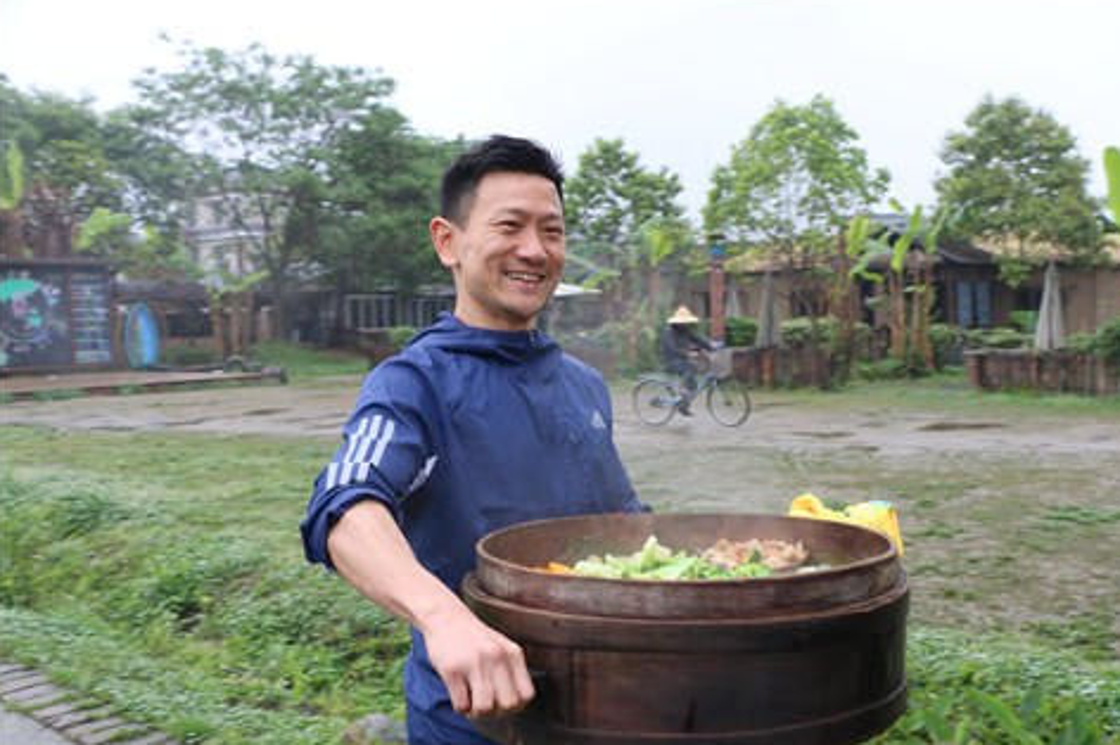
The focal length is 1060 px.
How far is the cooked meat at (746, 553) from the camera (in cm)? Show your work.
Edge pixels: (706, 550), (807, 557)
Real size ~ 19.9 cm
Size in the image = sqrt((807 - 706)**2 + (557 - 550)**2) = 101 px
Distance = focal length * real size / size in the image = 1060 * 19.9 / 101 = 208.9 cm
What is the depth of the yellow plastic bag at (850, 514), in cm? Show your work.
Edge pixels: (789, 503), (903, 545)
Real size ~ 28.5 cm
Size in the image = sqrt((903 - 789)**2 + (545 - 503)**2) = 121 px
Distance = focal length * real size / size in the image = 1060 * 28.5 / 121 = 249.7 cm
